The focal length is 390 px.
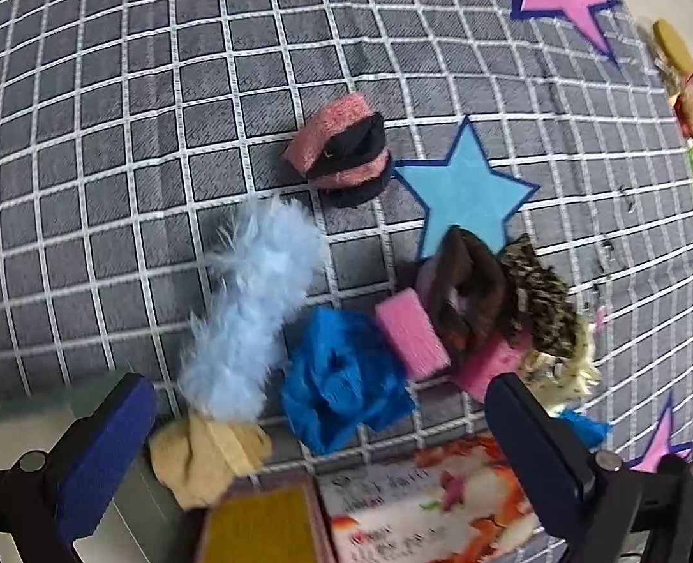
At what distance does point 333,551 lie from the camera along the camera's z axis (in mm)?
211

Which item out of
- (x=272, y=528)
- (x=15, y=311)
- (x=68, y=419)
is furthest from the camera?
(x=15, y=311)

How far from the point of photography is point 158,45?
9.54 inches

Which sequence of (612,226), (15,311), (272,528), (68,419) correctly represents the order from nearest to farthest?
(68,419), (272,528), (15,311), (612,226)

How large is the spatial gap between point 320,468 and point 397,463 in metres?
0.058

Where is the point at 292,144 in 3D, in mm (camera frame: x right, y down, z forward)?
(-34, -89, 242)

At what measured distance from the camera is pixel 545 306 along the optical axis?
0.225 metres

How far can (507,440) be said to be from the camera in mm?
94

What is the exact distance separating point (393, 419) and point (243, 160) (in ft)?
0.661

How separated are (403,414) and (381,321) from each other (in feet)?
0.233

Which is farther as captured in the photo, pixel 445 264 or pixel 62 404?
pixel 445 264

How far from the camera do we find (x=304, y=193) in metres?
0.268

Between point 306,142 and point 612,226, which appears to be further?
point 612,226

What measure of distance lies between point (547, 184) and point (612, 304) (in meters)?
0.136

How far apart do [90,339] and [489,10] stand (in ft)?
1.474

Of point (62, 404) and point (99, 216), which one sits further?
point (99, 216)

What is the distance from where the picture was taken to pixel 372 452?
0.277 metres

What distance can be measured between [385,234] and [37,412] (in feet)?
0.817

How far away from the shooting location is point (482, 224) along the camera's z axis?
293mm

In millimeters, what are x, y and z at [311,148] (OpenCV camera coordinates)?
(-21, -82, 232)

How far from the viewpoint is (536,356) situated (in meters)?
0.261

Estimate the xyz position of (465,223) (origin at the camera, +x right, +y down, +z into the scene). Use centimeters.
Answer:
(9.2, -4.4, 29.0)

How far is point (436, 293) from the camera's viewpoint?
221 mm
